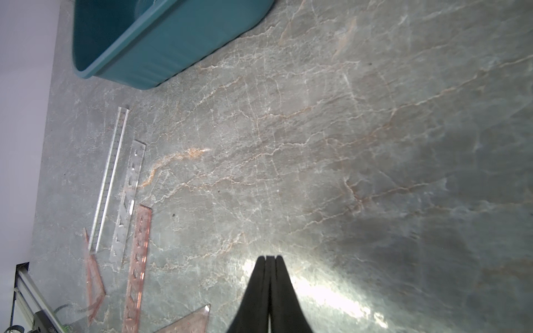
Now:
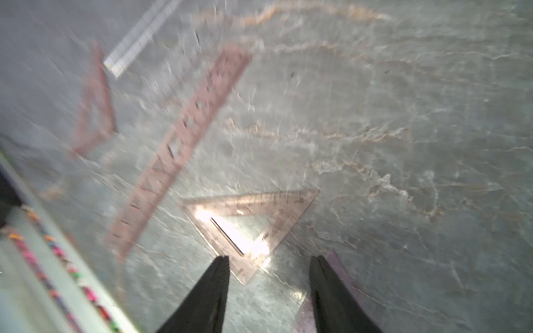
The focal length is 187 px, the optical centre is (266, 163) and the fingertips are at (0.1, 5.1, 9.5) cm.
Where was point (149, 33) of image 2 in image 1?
[104, 215]
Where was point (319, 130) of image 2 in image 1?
[198, 254]
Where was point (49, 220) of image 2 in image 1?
out of view
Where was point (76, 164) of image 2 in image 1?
[94, 327]
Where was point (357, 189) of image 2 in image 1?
[229, 295]
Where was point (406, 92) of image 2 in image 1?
[233, 203]
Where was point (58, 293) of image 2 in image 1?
out of view
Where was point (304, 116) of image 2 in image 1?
[187, 245]
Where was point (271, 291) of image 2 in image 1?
out of view
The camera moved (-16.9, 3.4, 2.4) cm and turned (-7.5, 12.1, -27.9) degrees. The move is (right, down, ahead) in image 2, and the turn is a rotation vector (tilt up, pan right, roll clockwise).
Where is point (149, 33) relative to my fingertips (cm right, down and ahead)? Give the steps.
Same point in image 1: (104, 215)
Lens distortion: small
With the camera's turn undone = (104, 215) rotated by (7.5, -12.1, 27.9) degrees = (17, 87)
Parallax in x = 17 - 149 = -132 px
Pixels from centre = 17 - 266 = -249 px
Depth = (focal length * move right - pixels from centre * move ahead) / parallax = (187 * (-16.9) - (-249) * 2.4) / (-132) = (-3160.3 - (-597.6)) / (-132) = -2562.7 / (-132) = 19.4 cm
Right of the camera: about -12.2 cm
Down from the camera: about -12.5 cm
From the fingertips = (right, down, depth) - fingertips = (-12.2, -12.5, 19.4) - (0.1, 5.1, 9.5) = (-12.3, -17.6, 9.9) cm
Between the fingers? no
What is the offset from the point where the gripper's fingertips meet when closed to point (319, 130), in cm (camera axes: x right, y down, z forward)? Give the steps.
Same point in image 1: (198, 254)
Lens distortion: small
With the camera's turn undone = (198, 254) rotated by (7.5, -12.1, 27.9) degrees = (121, 181)
Parallax in x = 121 - 319 = -198 px
Pixels from centre = 121 - 266 = -145 px
Depth = (focal length * move right - pixels from centre * move ahead) / parallax = (187 * (-16.9) - (-145) * 2.4) / (-198) = (-3160.3 - (-348)) / (-198) = -2812.3 / (-198) = 14.2 cm
Right of the camera: about 4.0 cm
Down from the camera: about -2.3 cm
From the fingertips = (right, down, depth) - fingertips = (4.0, -2.3, 14.2) - (0.1, 5.1, 9.5) = (3.9, -7.4, 4.7) cm
Between the fingers? no
